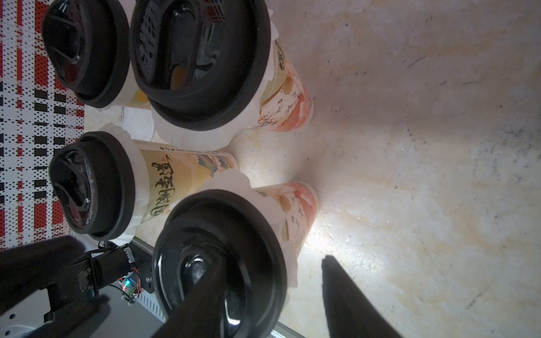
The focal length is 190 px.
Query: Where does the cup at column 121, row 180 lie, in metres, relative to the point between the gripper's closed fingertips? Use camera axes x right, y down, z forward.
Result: -0.122, -0.040, 0.057
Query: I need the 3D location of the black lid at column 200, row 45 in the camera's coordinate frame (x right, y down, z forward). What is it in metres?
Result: -0.037, -0.058, 0.097
